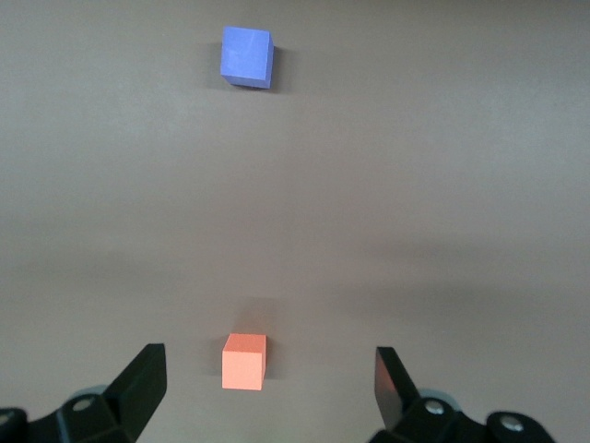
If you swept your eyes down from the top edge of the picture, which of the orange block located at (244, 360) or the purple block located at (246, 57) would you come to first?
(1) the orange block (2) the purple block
2
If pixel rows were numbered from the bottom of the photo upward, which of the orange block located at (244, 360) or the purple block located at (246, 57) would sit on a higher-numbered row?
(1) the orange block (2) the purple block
2
